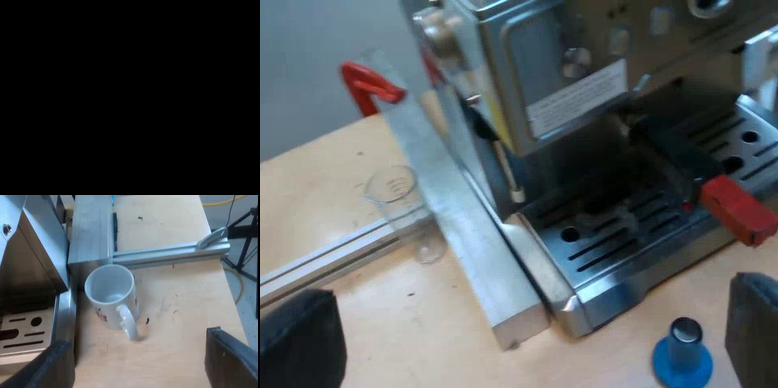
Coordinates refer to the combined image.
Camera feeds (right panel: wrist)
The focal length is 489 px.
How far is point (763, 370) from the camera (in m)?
0.105
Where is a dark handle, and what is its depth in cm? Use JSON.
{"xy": [669, 150], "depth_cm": 33.4}
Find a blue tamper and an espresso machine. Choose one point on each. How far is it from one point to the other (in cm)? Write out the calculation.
Blue tamper: at (683, 356), depth ≈ 39.0 cm
Espresso machine: at (567, 73), depth ≈ 28.8 cm
Difference across the image ≈ 22.0 cm
Depth difference = 39.0 − 28.8 = 10.2 cm
Straight-line distance = √(difference across the image² + depth difference²) = √(22.0² + 10.2²) = 24.2 cm
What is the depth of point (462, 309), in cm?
51.4
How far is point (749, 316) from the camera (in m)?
0.110
